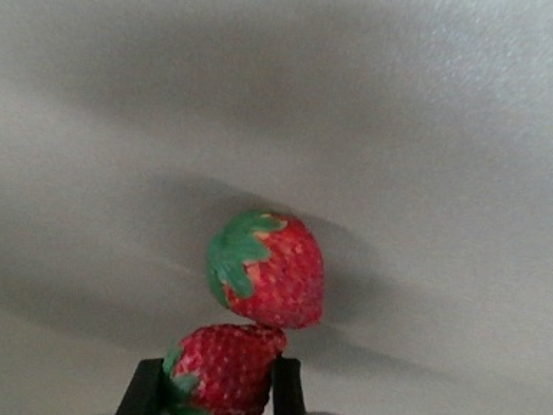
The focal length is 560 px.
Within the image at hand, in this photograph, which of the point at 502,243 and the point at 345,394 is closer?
the point at 502,243

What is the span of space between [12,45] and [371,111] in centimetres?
10.4

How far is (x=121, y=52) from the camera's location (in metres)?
0.154

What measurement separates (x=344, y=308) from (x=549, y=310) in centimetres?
6.0

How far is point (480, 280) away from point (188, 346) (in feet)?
0.285

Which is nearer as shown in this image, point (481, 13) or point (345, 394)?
point (481, 13)

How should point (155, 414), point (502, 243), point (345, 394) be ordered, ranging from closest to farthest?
1. point (155, 414)
2. point (502, 243)
3. point (345, 394)

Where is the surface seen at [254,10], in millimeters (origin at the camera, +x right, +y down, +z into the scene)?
(-6, -53, 147)

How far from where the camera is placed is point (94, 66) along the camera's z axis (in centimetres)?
15.6

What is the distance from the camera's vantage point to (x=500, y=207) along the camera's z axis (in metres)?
0.159

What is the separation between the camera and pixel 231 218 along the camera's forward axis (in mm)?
163

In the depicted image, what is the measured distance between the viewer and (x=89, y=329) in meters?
0.183

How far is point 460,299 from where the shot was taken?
16.9 centimetres

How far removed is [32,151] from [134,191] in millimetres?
33

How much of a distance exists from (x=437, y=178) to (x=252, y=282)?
0.195 feet

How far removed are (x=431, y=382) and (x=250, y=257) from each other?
76 mm

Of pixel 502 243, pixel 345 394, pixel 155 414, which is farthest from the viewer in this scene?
pixel 345 394

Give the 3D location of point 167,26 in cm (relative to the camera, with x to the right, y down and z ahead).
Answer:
(-3.0, -5.0, 15.1)

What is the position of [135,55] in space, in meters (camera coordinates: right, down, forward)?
(-0.040, -0.043, 0.154)

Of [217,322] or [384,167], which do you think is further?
[217,322]

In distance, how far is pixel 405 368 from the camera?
177 millimetres

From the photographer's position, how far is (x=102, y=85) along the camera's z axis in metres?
0.157

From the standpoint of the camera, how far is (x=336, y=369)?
180 mm
